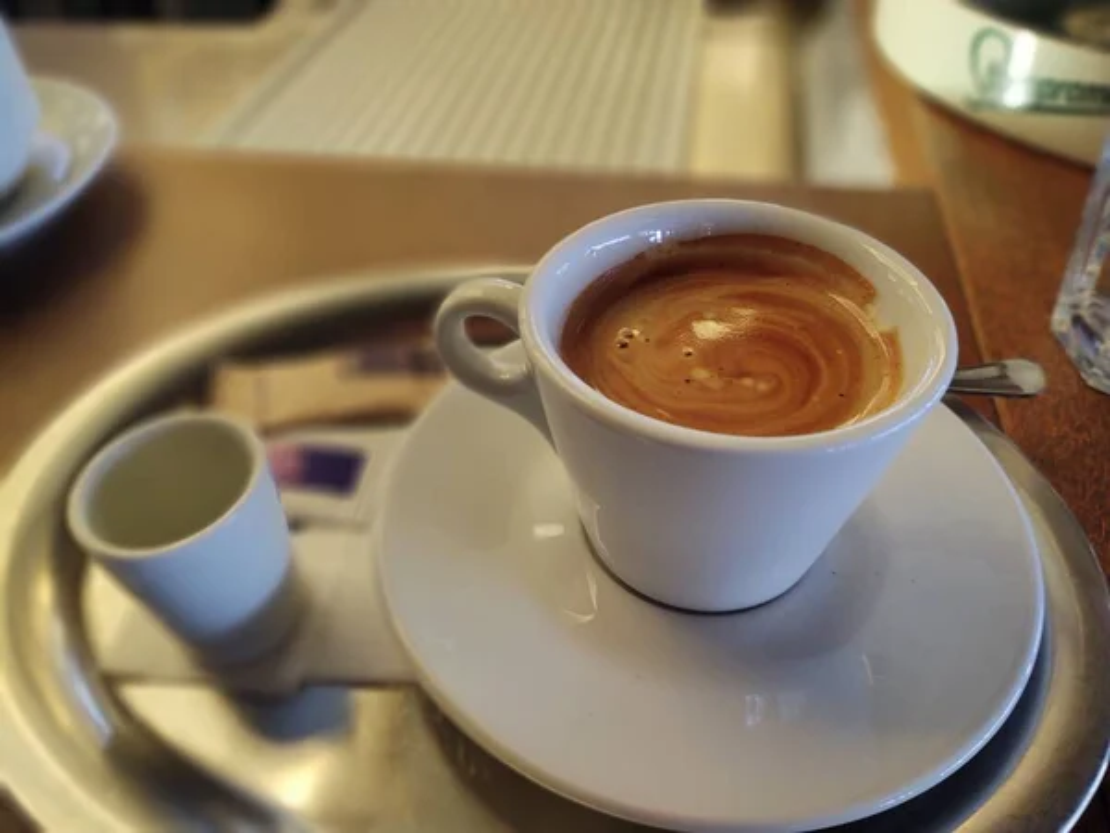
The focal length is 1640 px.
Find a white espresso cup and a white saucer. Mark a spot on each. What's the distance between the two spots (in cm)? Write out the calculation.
White espresso cup: pixel (696, 474), depth ≈ 25.3 cm
White saucer: pixel (709, 680), depth ≈ 27.4 cm
Gap in the image plane ≈ 3.5 cm
Depth gap = 27.4 - 25.3 = 2.1 cm
Distance = √(gap in the image plane² + depth gap²) = √(3.5² + 2.1²) = 4.1 cm
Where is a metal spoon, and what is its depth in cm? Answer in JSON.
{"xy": [999, 378], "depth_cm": 32.7}
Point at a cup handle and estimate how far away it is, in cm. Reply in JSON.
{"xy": [489, 363], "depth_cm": 29.1}
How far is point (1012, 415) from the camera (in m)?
0.322
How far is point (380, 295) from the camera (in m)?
0.379
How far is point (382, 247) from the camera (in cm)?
39.8
